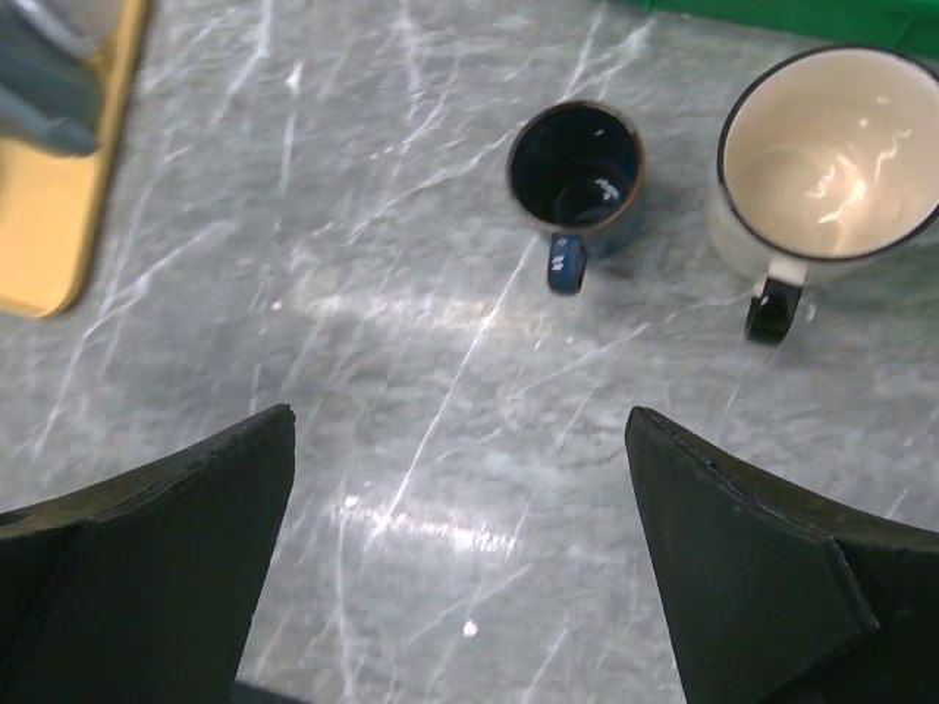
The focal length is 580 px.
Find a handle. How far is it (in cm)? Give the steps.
Position in the image: (568, 250)
Opposite edges: (562, 293), (570, 237)
Size in the image = √((570 − 562)² + (293 − 237)²) = 57 px
True size ≈ 2.7 cm
Distance from the camera = focal length × true size ÷ size in the image = 580 × 2.7 ÷ 57 = 27.5 cm
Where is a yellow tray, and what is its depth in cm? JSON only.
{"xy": [50, 194], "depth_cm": 46.2}
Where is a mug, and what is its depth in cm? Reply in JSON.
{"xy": [575, 157], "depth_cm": 30.7}
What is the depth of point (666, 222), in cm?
32.8
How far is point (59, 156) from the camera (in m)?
0.457
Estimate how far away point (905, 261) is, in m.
0.293
